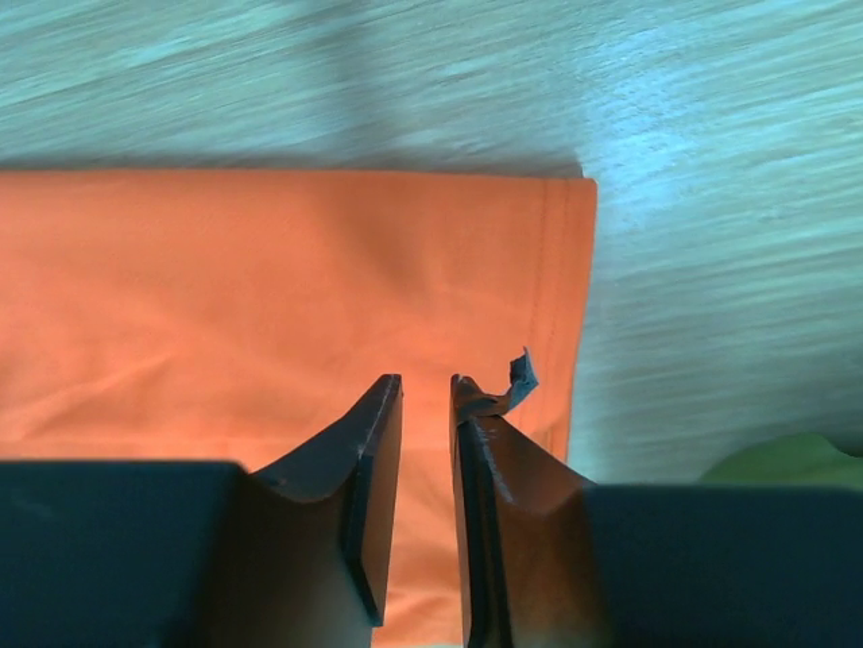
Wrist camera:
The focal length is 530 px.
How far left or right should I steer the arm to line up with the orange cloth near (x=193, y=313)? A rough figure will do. Left: 9 cm.
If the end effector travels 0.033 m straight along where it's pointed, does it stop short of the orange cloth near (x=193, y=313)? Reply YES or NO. YES.
